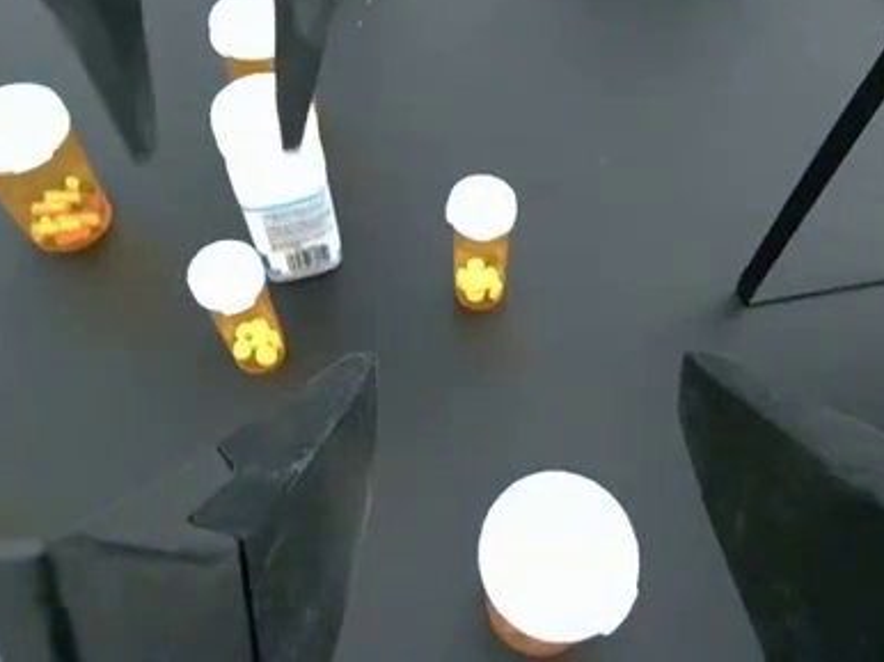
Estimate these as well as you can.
[INFO] remaining gripper advance to the white cap at 557,537: 0.072 meters
[INFO] wrist-cam end effector alignment to the white cap at 557,537: right: 0.018 meters, down: 0.092 meters
